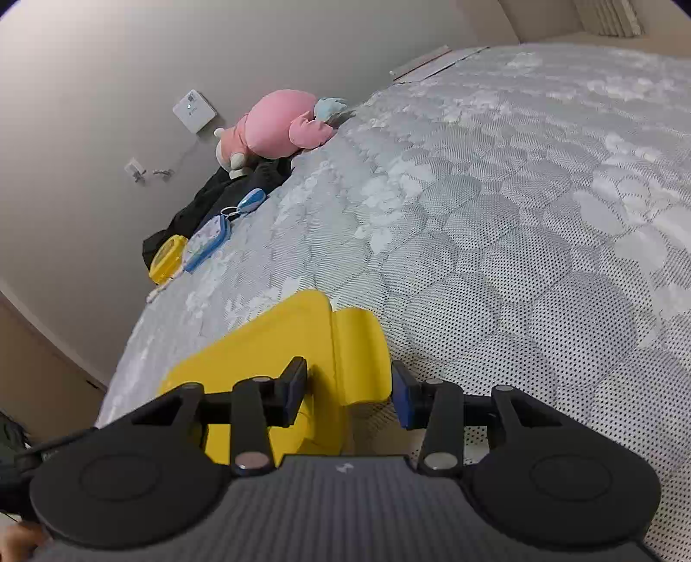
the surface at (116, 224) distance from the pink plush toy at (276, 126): 1036 mm
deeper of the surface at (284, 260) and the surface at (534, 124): the surface at (284, 260)
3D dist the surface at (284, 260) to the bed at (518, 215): 317 mm
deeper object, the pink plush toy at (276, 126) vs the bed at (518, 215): the pink plush toy
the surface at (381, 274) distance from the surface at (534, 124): 288 mm
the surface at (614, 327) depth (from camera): 138 mm
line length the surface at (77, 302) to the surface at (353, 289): 2047 mm
